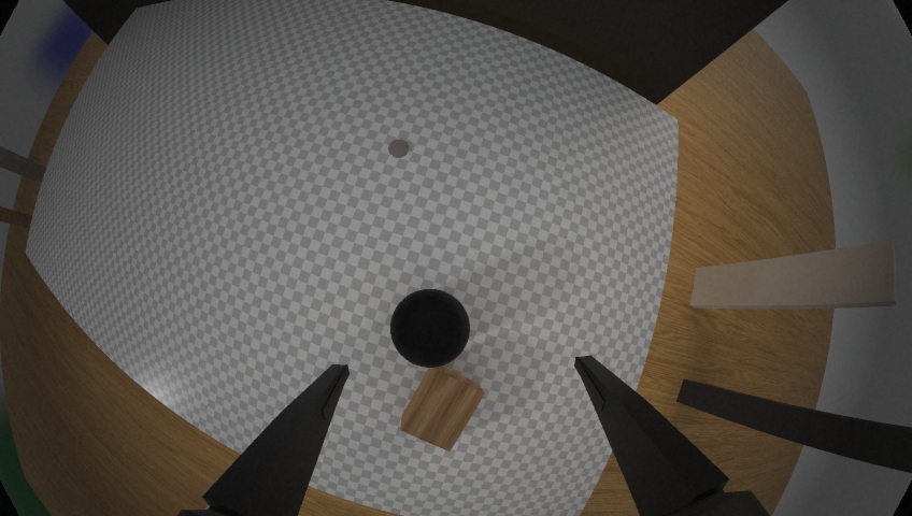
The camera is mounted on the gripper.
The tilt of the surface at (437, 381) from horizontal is 1 degree.
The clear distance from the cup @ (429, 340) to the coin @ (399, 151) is 153 millimetres.
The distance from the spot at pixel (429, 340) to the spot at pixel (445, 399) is 63 millimetres.
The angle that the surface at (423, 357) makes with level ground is 83 degrees.
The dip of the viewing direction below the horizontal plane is 81 degrees.
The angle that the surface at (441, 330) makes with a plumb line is 90 degrees.
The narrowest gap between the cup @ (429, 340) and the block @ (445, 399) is 8 millimetres.
